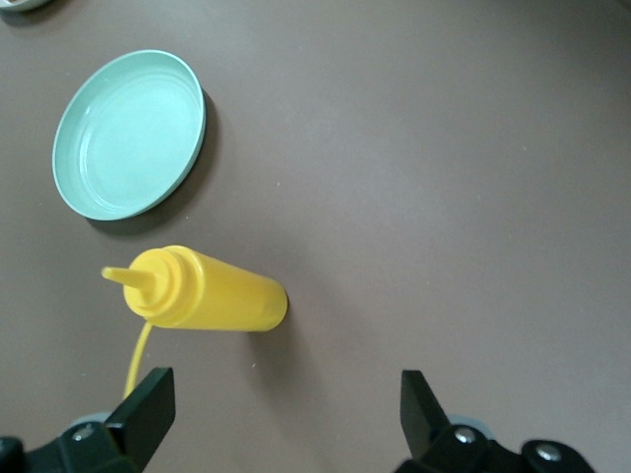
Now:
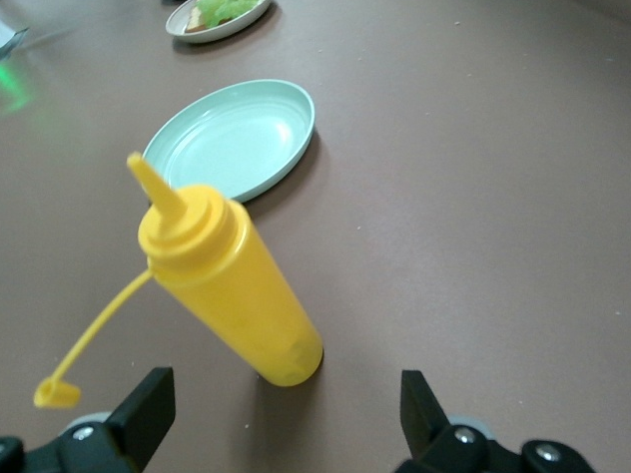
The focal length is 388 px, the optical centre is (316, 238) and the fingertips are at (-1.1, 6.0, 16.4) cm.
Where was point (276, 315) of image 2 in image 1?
[245, 300]
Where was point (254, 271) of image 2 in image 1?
[219, 289]
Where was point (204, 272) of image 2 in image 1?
[187, 310]
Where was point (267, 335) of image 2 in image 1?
[244, 314]
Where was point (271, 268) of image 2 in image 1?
[228, 276]
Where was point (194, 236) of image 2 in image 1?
[170, 293]
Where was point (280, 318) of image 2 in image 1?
[248, 300]
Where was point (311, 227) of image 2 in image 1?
[239, 194]
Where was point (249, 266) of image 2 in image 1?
[215, 290]
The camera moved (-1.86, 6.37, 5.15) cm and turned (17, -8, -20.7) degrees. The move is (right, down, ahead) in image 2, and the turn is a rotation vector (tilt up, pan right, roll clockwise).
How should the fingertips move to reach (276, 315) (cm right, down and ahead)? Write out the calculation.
Same point in image 1: (245, 300)
Lens distortion: small
Corrected for the turn = (245, 300) rotated by (-17, 8, 20.7) degrees = (255, 400)
Shift in y = 400 - 315 = 85 px
Pixels from centre = 400 - 238 = 162 px
Depth = (focal length × move down - pixels from centre × move ahead) / shift = (388 × 6.37 - 162 × 5.15) / 85 = (2471.56 - 834.3) / 85 = 1637.26 / 85 = 19.3 cm
Right of the camera = (x - centre x) × depth / focal length = (276 - 316) × 19.3 / 388 = -2.0 cm
Down from the camera = (y - centre y) × depth / focal length = (315 - 238) × 19.3 / 388 = 3.8 cm
From the fingertips = (right, down, depth) - fingertips = (-2.0, 3.8, 19.3) - (-1.1, 6.0, 16.4) = (-0.9, -2.2, 2.9) cm
Would closing now pinch that exact spot? no
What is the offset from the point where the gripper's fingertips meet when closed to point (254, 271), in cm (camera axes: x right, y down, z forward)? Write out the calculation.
Same point in image 1: (219, 289)
Lens distortion: small
Corrected for the turn = (219, 289) rotated by (-17, 8, 20.7) degrees = (236, 378)
Shift in y = 378 - 271 = 107 px
Pixels from centre = 378 - 238 = 140 px
Depth = (focal length × move down - pixels from centre × move ahead) / shift = (388 × 6.37 - 140 × 5.15) / 107 = (2471.56 - 721) / 107 = 1750.56 / 107 = 16.4 cm
Right of the camera = (x - centre x) × depth / focal length = (254 - 316) × 16.4 / 388 = -2.6 cm
Down from the camera = (y - centre y) × depth / focal length = (271 - 238) × 16.4 / 388 = 1.4 cm
From the fingertips = (right, down, depth) - fingertips = (-2.6, 1.4, 16.4) - (-1.1, 6.0, 16.4) = (-1.5, -4.6, 0.0) cm
Would closing now pinch that exact spot? no
